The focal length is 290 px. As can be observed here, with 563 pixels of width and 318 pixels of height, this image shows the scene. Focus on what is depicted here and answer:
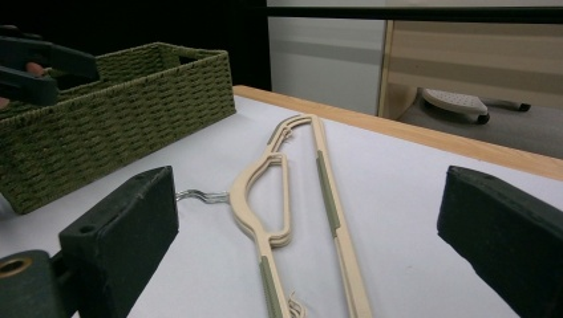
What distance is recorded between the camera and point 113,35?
42.73 inches

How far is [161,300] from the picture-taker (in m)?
0.26

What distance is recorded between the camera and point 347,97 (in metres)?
1.64

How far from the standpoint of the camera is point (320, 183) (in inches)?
14.76

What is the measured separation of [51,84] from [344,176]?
32.0 centimetres

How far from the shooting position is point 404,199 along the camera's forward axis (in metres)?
0.34

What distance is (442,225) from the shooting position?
0.09 metres

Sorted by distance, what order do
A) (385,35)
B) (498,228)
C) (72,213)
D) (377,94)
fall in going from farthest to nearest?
1. (377,94)
2. (385,35)
3. (72,213)
4. (498,228)

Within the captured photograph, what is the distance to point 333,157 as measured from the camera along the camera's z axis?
0.43m

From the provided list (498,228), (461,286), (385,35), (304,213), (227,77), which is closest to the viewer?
(498,228)

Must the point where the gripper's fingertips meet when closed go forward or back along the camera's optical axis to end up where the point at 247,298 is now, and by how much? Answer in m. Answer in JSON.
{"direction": "forward", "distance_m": 0.139}

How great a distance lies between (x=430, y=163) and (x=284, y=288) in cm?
26.7

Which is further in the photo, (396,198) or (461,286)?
(396,198)

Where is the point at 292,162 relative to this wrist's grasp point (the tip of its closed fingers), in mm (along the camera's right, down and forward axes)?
(8, -1, 313)

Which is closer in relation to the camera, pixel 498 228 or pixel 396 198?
pixel 498 228

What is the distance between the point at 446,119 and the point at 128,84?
5.942 feet

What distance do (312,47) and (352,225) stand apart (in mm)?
1464

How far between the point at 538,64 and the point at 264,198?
129.9 cm

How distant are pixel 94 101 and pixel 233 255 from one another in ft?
0.95

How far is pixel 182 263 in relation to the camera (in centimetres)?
28.9

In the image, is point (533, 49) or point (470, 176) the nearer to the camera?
point (470, 176)

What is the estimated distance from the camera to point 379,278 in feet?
0.85

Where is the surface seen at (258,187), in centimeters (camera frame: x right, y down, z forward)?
(-3.0, 3.8, 38.2)

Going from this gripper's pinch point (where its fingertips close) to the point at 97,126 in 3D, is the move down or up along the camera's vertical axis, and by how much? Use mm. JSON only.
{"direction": "up", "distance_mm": 52}

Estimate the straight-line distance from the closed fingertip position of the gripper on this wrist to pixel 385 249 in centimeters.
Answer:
21.2

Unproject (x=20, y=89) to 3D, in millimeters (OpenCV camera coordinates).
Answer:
(-198, -53, 218)

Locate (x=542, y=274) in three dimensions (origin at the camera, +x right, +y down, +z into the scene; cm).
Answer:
(5.7, 2.6, 6.3)
